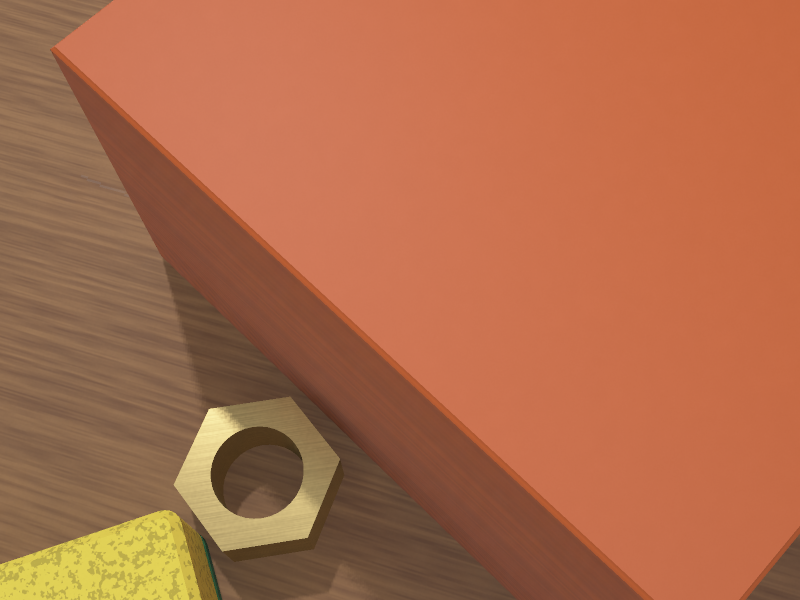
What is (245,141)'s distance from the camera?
176 mm

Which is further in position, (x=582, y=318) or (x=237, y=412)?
(x=237, y=412)

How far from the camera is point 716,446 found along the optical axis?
0.156 m

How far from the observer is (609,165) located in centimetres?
17.4

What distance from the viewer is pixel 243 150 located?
0.575 ft

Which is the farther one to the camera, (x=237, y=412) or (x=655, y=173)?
(x=237, y=412)

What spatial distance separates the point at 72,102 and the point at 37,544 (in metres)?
0.120

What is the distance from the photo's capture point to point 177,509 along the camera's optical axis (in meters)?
0.244

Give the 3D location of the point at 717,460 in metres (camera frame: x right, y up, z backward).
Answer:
(0.047, -0.024, -0.155)

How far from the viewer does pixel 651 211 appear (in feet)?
0.560

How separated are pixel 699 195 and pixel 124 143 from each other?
105mm

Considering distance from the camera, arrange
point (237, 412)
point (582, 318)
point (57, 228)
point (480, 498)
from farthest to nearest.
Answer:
point (57, 228) > point (237, 412) > point (480, 498) > point (582, 318)

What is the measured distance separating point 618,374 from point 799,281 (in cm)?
3.4

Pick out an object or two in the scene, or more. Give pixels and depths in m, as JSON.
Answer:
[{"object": "nut", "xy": [242, 436], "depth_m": 0.238}]

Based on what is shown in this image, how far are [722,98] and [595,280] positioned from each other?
42 mm

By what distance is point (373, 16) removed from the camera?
185mm

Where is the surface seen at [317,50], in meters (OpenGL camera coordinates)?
(-0.014, 0.044, -0.183)

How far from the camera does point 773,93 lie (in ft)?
0.587
